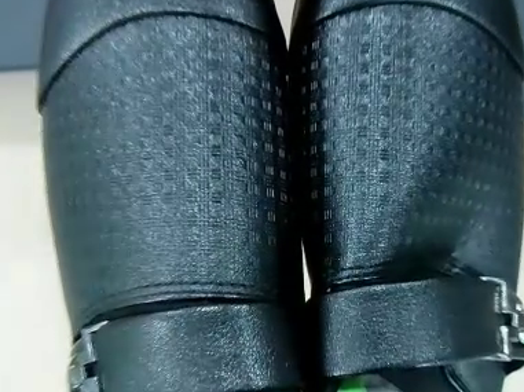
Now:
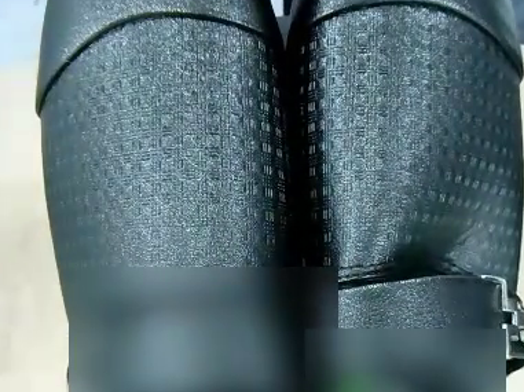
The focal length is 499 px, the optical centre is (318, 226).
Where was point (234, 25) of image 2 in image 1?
moved
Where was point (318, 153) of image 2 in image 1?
moved
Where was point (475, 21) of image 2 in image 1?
moved
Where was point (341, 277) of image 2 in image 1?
moved
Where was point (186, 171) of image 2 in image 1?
moved
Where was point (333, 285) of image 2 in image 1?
moved
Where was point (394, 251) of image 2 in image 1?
moved
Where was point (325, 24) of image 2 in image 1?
moved
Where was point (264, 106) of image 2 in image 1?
moved
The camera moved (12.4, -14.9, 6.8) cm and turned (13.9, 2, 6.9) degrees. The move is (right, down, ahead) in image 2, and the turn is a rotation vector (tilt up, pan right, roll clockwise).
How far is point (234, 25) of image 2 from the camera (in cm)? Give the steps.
Same point in image 1: it moved, so can't triangulate
Depth by eye ≈ 10.8 cm
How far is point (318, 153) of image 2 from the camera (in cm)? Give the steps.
Same point in image 1: it moved, so can't triangulate
Depth by eye ≈ 11.2 cm
